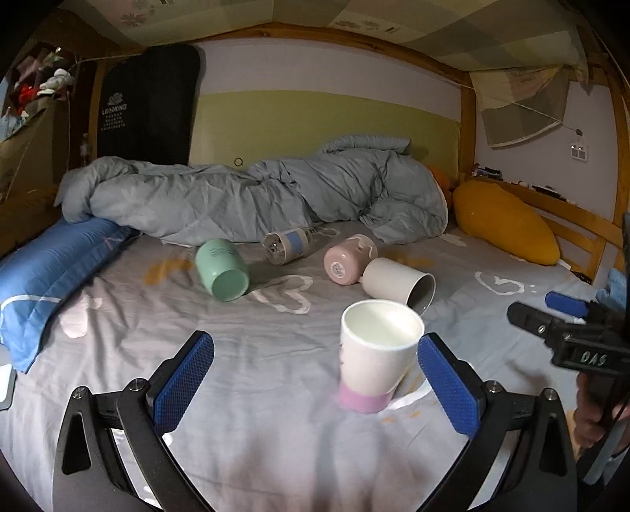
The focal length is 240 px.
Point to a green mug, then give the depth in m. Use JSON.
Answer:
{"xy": [222, 270], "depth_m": 0.380}

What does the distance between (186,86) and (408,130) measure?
1.112m

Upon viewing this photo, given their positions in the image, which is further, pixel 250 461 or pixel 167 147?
pixel 167 147

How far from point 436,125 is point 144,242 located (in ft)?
4.914

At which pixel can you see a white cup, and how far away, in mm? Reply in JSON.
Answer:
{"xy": [396, 281], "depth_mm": 368}

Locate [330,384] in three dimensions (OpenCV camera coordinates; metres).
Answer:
(0.019, 0.141, 0.255)

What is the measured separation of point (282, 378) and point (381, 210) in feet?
2.486

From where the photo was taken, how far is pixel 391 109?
1015 millimetres

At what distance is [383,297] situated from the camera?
1.279 ft

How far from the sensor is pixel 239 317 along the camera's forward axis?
0.363m

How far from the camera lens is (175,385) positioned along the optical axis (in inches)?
2.68

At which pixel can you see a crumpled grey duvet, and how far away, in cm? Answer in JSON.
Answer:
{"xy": [256, 193], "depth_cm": 68.0}

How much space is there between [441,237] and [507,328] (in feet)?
1.705

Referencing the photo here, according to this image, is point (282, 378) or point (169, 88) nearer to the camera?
point (282, 378)

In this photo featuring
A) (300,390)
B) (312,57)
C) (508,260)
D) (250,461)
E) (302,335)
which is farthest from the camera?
(312,57)

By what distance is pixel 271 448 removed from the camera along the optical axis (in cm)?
17.4

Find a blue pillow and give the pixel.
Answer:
(50,276)

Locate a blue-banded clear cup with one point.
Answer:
(284, 245)

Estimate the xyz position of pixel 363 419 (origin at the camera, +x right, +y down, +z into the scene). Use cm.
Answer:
(5.2, 16.4, 21.1)

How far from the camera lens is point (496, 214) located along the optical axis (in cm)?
69.6

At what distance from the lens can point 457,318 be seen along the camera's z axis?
359 mm

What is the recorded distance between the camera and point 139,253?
552mm

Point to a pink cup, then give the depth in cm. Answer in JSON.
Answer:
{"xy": [347, 258], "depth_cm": 45.2}
